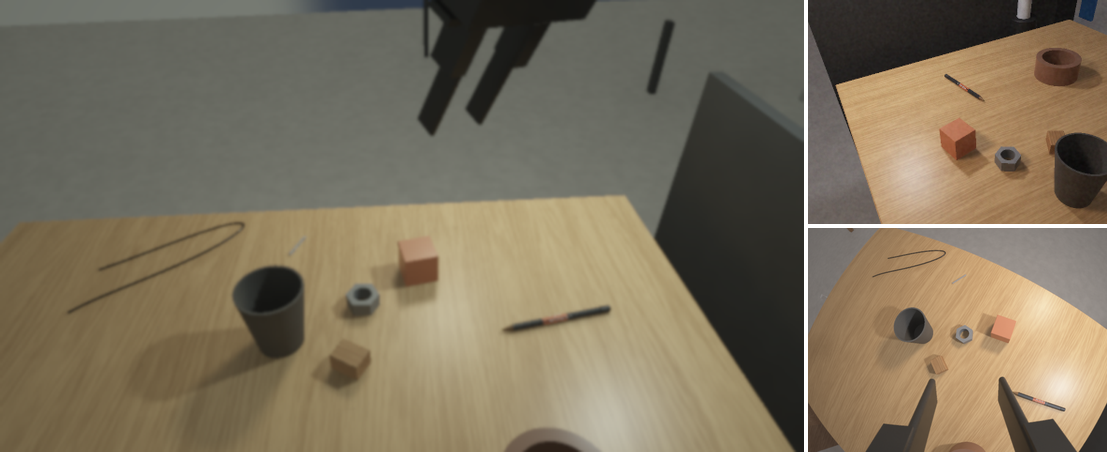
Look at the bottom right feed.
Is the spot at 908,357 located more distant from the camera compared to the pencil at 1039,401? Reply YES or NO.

YES

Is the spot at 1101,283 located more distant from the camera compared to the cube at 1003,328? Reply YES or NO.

YES

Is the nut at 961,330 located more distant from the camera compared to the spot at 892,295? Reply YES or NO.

NO

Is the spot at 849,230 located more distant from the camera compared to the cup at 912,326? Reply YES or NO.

YES

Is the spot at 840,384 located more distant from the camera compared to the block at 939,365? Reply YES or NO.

YES

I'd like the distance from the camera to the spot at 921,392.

It's about 44.4 cm away.

